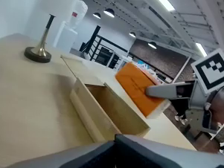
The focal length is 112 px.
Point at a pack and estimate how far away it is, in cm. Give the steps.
Location: (137, 87)
Endpoints: (131, 98), (156, 79)
Size in the image = sqrt((156 - 131)**2 + (98 - 79)**2) = 31 px
Physical size ~ 8.2 cm
Distance from the camera = focal length * physical size / size in the image = 112 * 8.2 / 31 = 29.6 cm
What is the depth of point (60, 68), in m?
0.51
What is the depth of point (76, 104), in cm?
31.3
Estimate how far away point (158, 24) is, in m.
4.06
